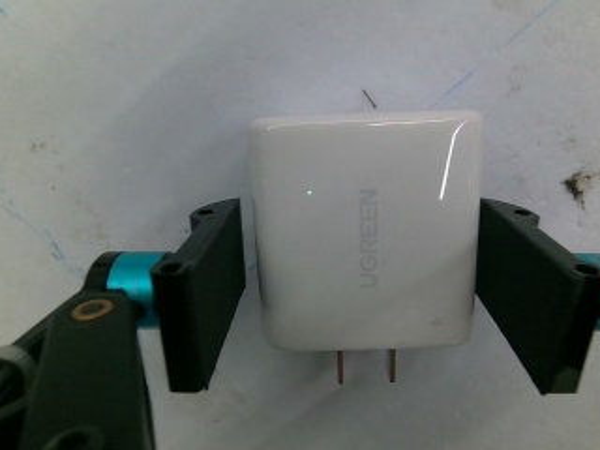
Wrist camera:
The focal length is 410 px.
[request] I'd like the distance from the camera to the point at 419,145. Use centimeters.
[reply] 7.6
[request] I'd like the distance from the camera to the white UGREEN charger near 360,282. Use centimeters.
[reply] 8.2
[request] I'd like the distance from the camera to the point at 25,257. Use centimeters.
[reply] 11.6
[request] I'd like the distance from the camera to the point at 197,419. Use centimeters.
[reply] 12.4
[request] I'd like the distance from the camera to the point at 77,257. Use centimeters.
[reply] 11.5
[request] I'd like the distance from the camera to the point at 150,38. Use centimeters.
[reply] 10.1
